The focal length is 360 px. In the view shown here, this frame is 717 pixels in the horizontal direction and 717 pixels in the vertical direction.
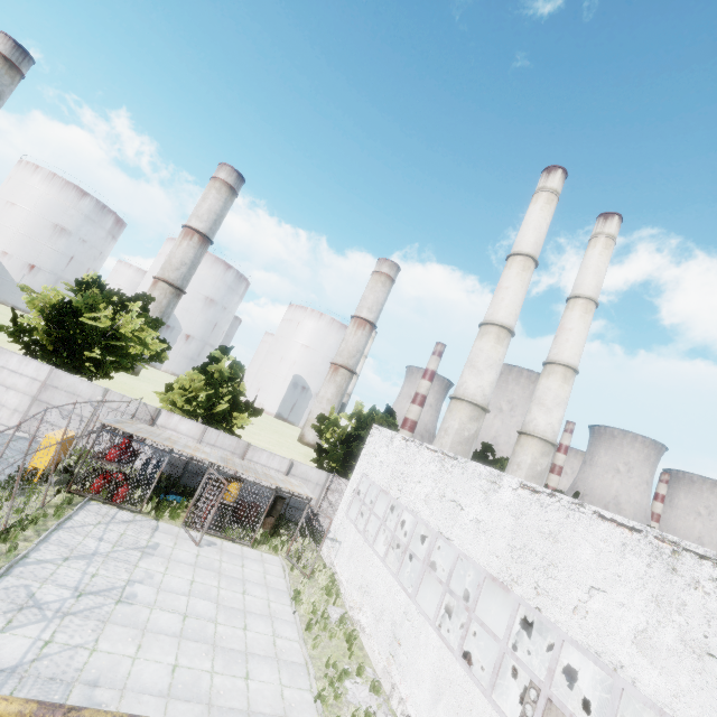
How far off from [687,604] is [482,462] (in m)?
24.1

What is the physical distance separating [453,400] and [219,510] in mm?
16803

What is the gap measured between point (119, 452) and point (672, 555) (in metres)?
19.1

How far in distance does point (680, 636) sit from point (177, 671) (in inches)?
439

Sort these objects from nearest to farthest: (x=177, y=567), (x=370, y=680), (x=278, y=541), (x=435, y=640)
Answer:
(x=435, y=640) < (x=370, y=680) < (x=177, y=567) < (x=278, y=541)

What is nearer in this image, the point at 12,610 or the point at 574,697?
the point at 12,610

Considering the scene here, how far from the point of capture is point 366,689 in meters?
11.2

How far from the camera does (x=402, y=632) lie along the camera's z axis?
40.2 ft

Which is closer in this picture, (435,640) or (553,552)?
(553,552)

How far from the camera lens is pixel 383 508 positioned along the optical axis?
22031 millimetres

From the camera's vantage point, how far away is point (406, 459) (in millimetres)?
16969

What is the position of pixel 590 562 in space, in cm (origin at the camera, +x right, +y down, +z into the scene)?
(524, 461, 808)

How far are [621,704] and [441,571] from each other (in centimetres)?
1302

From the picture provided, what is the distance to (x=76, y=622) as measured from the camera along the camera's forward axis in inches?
368

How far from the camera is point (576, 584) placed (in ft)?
26.7

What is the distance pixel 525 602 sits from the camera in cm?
902

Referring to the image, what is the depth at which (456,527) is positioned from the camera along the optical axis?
1220 cm

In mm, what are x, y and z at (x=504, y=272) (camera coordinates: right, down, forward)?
(11470, -6724, 28125)

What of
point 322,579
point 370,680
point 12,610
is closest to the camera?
point 12,610

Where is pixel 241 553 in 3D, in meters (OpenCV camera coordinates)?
(-5.43, 9.07, 16.64)

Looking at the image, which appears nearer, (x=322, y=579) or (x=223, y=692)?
(x=223, y=692)

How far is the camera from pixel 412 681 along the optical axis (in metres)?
11.0

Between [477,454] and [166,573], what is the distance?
2406 centimetres
